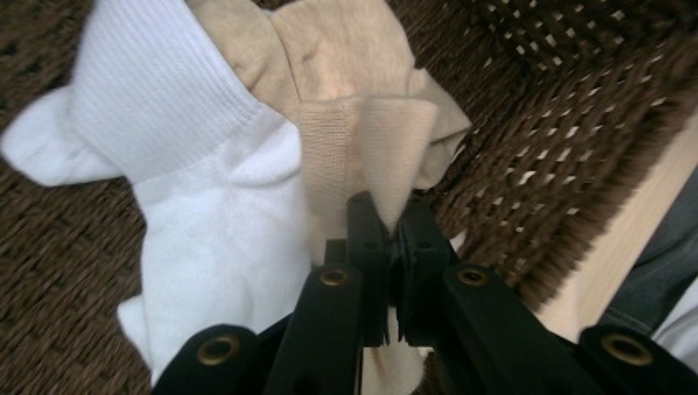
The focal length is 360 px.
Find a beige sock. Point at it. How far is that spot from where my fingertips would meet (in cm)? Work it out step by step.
Where the fingertips would meet: pixel (379, 221), depth ≈ 11.4 cm
Beige sock: pixel (234, 20), depth ≈ 15.8 cm
Forward = object depth − fingertip depth = 15.8 − 11.4 = 4.4 cm
Right of the fingertips ≈ -6.0 cm
Down from the fingertips ≈ -8.6 cm
Straight-line distance = √(forward² + right² + down²) = √(4.4² + (-6.0)² + (-8.6)²) = 11.4 cm
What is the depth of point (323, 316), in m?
0.061
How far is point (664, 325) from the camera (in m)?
0.341
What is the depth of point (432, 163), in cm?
19.9
